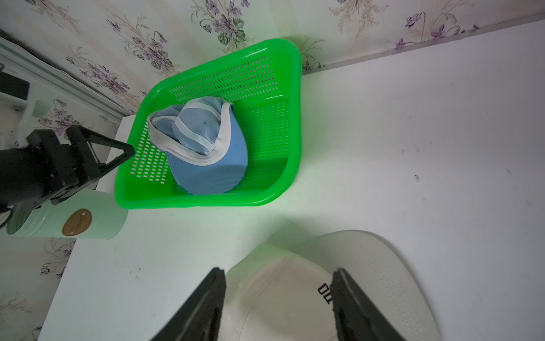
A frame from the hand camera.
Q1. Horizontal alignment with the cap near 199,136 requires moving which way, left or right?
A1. Left

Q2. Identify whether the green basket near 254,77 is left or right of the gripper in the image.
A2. Left

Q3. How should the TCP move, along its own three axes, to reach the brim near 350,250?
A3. Right 4.1 inches, then down 4.9 inches, then forward 5.1 inches

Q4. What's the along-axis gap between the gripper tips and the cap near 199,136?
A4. Roughly 12.3 inches

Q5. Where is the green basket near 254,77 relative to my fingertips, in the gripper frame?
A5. Left 1.7 inches, then up 2.8 inches, then forward 13.6 inches

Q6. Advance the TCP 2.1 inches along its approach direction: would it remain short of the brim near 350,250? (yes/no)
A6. Yes

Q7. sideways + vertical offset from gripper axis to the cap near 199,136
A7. Left 6.1 inches, then down 1.2 inches

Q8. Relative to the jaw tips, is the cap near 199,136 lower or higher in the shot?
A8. Higher

